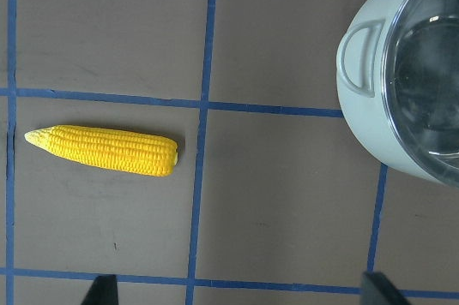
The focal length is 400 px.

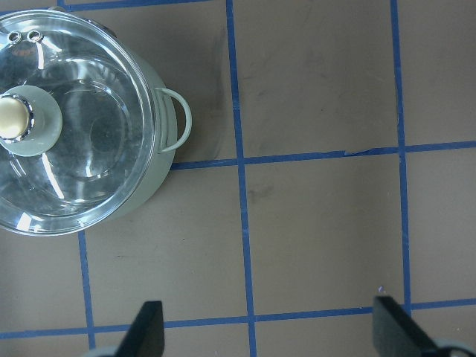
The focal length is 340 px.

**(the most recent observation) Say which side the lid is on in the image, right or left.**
left

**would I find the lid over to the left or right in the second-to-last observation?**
right

